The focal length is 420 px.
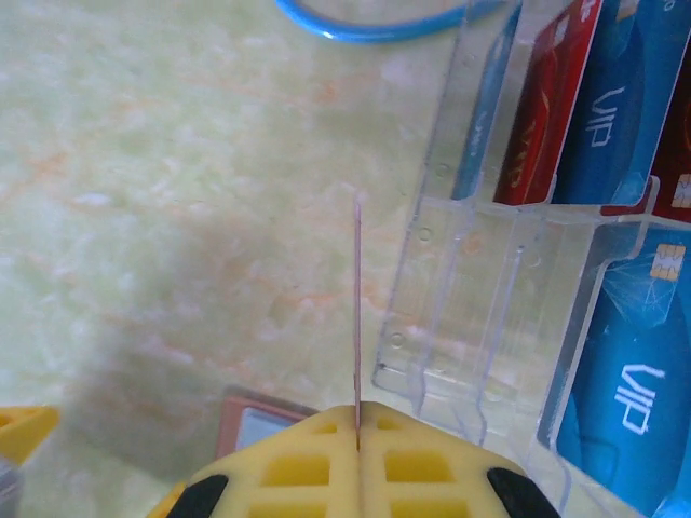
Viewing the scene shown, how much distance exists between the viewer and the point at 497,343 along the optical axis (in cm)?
23.0

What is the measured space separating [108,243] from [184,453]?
0.15 m

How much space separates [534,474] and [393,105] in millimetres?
219

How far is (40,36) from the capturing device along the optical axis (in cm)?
29.5

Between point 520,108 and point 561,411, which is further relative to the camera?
point 520,108

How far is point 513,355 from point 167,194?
233 millimetres

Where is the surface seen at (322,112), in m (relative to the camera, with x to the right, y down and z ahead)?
(-0.016, -0.088, 0.250)

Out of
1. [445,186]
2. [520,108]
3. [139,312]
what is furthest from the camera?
[139,312]

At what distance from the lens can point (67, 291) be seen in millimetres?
291

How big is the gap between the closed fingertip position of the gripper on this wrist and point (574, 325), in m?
0.10

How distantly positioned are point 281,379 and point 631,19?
240 millimetres

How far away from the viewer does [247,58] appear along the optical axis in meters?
0.26

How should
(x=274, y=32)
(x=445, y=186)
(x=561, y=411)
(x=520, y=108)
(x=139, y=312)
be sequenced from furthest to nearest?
1. (x=139, y=312)
2. (x=274, y=32)
3. (x=445, y=186)
4. (x=520, y=108)
5. (x=561, y=411)

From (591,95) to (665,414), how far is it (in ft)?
0.38

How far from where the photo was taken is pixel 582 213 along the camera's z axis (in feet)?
0.51

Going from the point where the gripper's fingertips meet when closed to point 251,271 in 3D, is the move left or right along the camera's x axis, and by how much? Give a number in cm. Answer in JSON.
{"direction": "left", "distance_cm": 6.2}

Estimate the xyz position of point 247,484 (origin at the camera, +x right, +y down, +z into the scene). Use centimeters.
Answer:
(-1.5, 3.3, 6.2)

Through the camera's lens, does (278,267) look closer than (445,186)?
No

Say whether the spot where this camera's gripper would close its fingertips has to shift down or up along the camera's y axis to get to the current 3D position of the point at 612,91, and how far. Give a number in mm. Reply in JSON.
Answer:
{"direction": "up", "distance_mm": 98}

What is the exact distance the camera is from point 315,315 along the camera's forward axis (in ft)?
0.83

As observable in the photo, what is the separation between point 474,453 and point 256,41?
265 millimetres

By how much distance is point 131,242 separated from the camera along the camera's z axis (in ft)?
0.92

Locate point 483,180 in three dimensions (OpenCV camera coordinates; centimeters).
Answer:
(7.3, -4.3, 22.8)

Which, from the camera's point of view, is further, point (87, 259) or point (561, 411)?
point (87, 259)

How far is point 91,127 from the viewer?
286 millimetres

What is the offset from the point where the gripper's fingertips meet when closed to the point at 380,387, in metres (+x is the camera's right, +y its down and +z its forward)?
(0.017, 0.038, 0.151)

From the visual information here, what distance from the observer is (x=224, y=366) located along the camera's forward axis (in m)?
0.27
